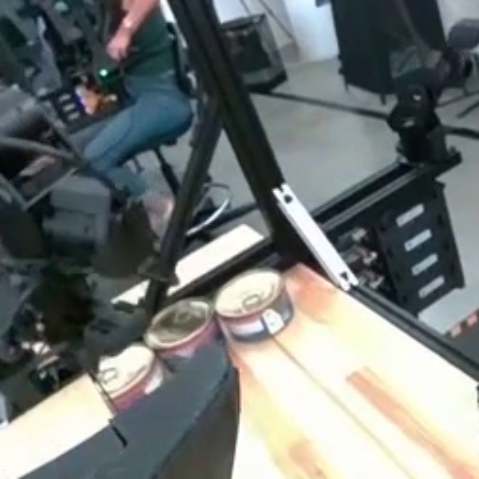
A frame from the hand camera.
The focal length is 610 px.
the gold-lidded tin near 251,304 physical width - 80 millimetres
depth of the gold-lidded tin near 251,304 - 680 millimetres
